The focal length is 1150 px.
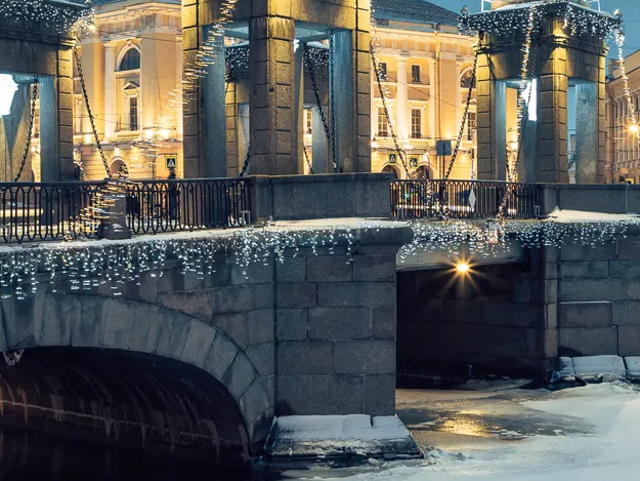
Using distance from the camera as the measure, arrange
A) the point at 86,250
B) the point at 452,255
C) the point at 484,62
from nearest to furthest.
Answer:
the point at 86,250
the point at 452,255
the point at 484,62

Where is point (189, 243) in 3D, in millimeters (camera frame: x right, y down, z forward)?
(-1694, 38, 15095)

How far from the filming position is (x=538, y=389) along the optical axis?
22.5 metres

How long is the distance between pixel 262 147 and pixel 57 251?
4704 millimetres

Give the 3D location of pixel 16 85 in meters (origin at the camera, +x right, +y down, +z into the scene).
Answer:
(-6.46, -3.30, 24.71)

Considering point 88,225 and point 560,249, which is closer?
point 88,225

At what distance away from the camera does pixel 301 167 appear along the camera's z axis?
1803 centimetres

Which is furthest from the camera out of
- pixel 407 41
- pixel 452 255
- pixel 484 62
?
pixel 407 41

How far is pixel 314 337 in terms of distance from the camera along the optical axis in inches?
657

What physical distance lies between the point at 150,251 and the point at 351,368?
3.82 meters

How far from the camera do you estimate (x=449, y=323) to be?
2478cm

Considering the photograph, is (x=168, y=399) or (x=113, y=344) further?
(x=168, y=399)

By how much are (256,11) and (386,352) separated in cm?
546

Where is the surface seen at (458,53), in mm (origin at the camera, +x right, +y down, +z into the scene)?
(8109, -10934, 67056)

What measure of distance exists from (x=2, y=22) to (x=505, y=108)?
11.3m

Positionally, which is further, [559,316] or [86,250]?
[559,316]

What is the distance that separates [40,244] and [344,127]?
22.5ft

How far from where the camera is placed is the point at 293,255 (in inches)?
652

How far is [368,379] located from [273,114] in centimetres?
416

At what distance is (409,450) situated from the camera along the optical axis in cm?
1698

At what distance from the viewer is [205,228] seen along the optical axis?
1589 centimetres

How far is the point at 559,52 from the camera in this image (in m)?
24.3

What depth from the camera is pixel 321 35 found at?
1933cm
